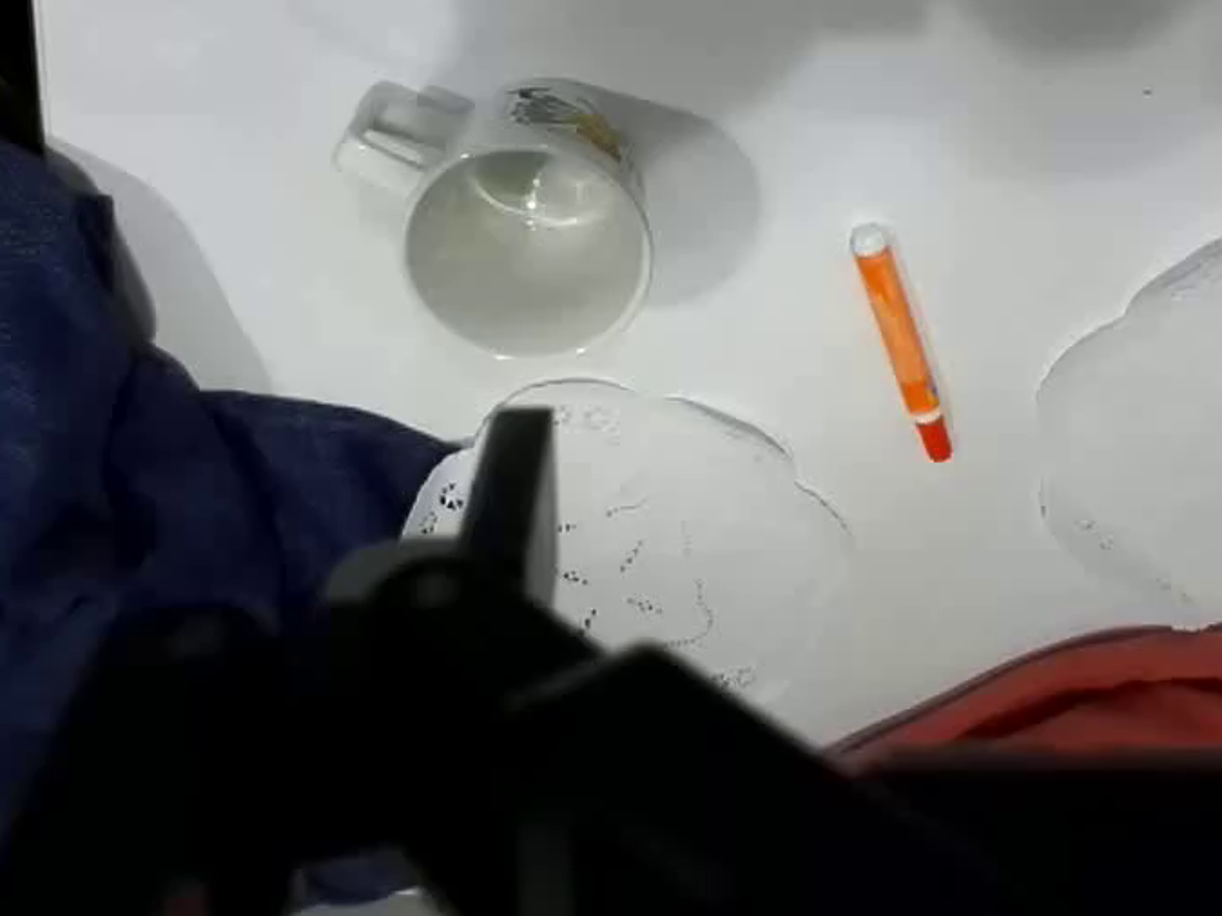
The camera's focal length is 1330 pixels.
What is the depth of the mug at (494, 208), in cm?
52.5
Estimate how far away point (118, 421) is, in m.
0.59
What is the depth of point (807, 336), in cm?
61.9
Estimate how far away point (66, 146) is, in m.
0.56
